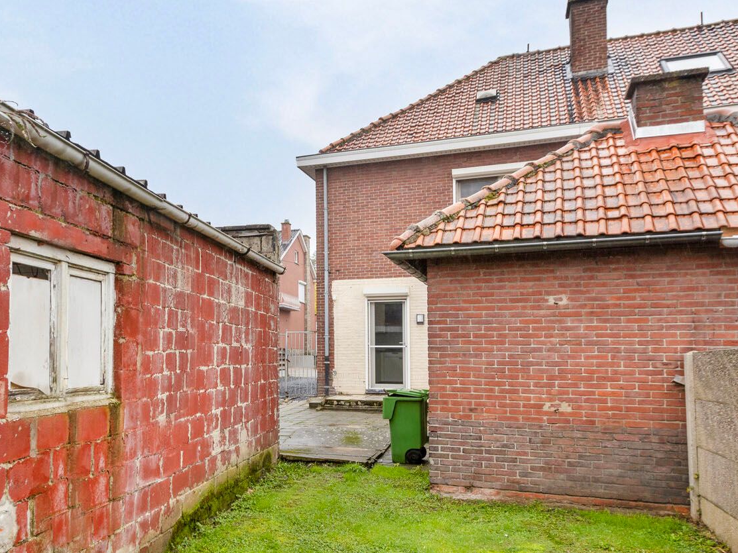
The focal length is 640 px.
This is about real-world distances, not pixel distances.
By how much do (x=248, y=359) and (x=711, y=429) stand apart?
478 centimetres

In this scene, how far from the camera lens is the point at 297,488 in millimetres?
7895

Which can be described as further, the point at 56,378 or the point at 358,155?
the point at 358,155

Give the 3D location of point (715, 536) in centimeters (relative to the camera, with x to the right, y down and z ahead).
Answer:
(305, 238, 659)

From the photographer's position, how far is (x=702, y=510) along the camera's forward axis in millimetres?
7039

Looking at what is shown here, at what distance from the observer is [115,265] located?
4.48 meters

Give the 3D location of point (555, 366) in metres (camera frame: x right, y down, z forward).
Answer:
(1.99, 1.01, 7.72)

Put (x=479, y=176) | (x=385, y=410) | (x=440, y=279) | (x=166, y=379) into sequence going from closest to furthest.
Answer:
(x=166, y=379)
(x=440, y=279)
(x=385, y=410)
(x=479, y=176)

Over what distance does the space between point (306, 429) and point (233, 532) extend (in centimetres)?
649

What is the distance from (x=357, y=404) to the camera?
1594cm

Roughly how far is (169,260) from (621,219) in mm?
5007

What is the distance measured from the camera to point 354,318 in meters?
16.5

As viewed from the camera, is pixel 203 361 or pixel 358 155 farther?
pixel 358 155

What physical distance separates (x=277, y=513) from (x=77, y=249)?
3964mm

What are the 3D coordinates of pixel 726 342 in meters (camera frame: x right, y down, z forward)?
(3.59, 0.69, 7.52)

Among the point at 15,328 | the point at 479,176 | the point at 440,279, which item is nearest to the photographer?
the point at 15,328

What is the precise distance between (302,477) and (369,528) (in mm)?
2393

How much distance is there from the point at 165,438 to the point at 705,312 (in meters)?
5.75

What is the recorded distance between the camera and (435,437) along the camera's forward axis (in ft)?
25.8

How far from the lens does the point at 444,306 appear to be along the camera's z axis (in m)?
7.99

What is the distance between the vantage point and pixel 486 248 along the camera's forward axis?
7706mm

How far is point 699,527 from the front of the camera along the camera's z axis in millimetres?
6978
